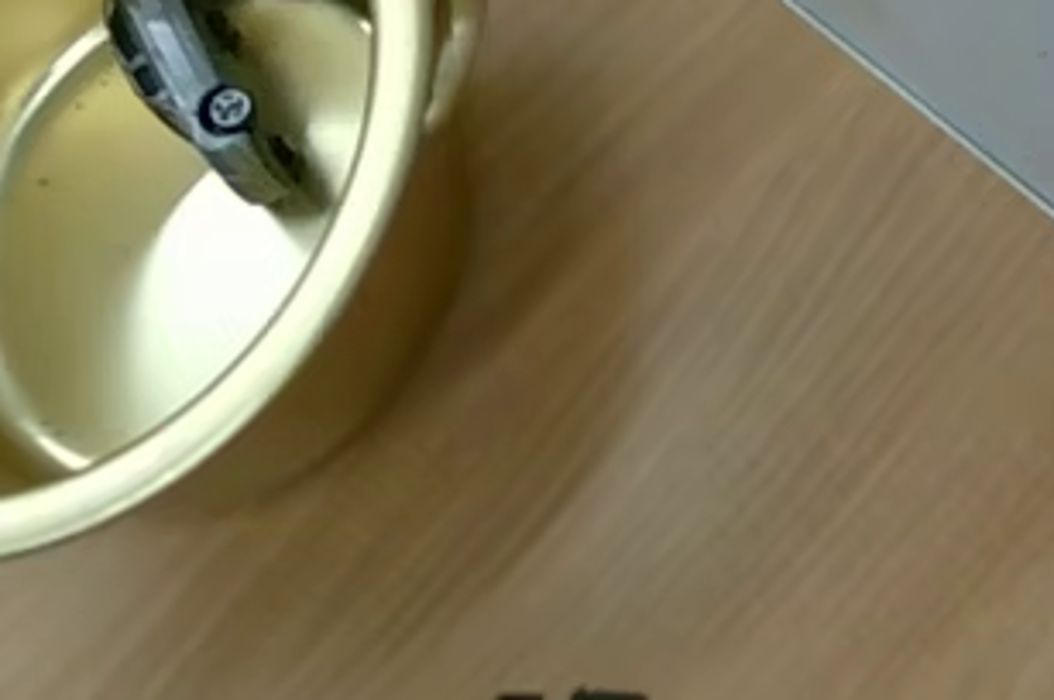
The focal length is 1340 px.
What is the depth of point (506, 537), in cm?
27.1
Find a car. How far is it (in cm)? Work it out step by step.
Pixel: (200, 73)
Edges: (156, 113), (245, 62)
Span in pixels = √((245 - 156)² + (113 - 62)²) = 103 px
True span ≈ 2.2 cm
Depth = focal length × true span / span in pixels = 1340 × 2.2 / 103 = 28.6 cm
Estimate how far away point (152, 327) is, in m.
0.30
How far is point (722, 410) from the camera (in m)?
0.27
